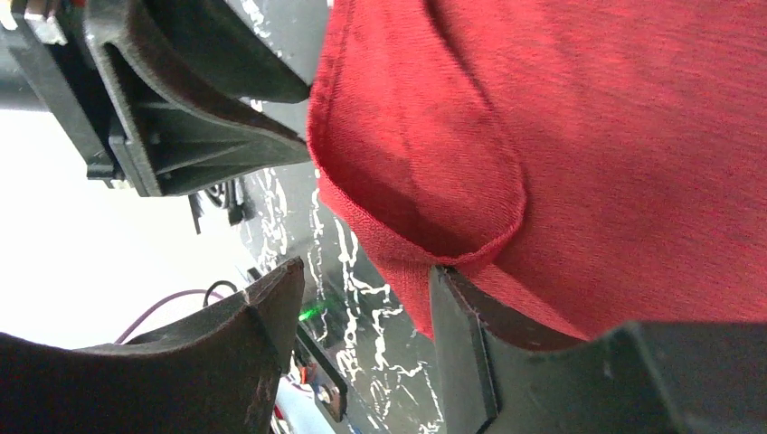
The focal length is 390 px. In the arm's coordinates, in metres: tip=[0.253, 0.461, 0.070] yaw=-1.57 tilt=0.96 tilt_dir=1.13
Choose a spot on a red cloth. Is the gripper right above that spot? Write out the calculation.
Red cloth: pixel (539, 128)
Spot straight below the gripper: (406, 248)
Error right in the image ≈ 0.035 m
Error up in the image ≈ 0.054 m
Image right, in the arm's axes = (cos(yaw), sin(yaw)) = (cos(-1.57), sin(-1.57)) = (0.001, -1.000)
Image up, in the arm's axes = (-sin(yaw), cos(yaw)) = (1.000, 0.001)
Move = error right × image right + error up × image up = 0.035 × (0.001, -1.000) + 0.054 × (1.000, 0.001) = (0.054, -0.035) m
Goal = tip + move = (0.253, 0.461) + (0.054, -0.035) = (0.307, 0.426) m
Distance to move = √(0.054² + (-0.035)²) = 0.064 m
Lined up (within 0.02 m)? 0.064 ≥ 0.02, so no
